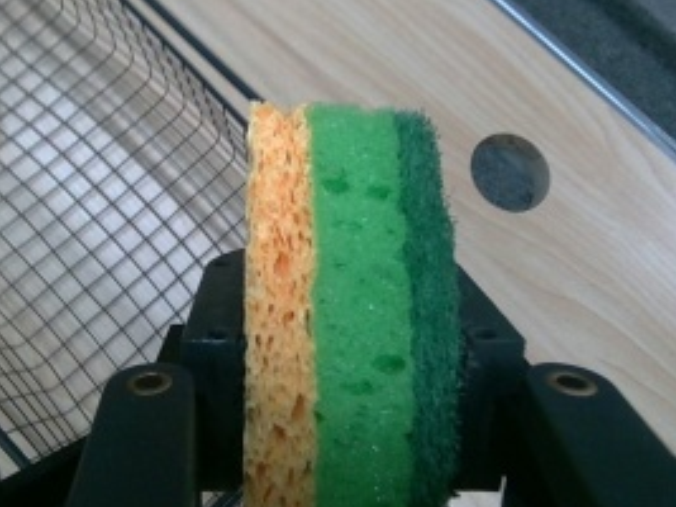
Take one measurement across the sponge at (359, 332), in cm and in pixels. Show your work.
Actual span: about 2.8 cm
Endpoints: (245, 331), (458, 334)
Span in pixels = sqrt((458 - 245)^2 + (334 - 331)^2) = 213 px
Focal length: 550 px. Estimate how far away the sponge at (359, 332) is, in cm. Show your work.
Depth = focal length * actual span / span in pixels = 550 * 2.8 / 213 = 7.2 cm
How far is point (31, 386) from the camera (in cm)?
26.0
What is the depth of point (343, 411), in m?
0.069
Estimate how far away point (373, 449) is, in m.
0.069
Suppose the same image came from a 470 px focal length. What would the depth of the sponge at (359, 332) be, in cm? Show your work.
Depth = focal length * actual span / span in pixels = 470 * 2.8 / 213 = 6.2 cm
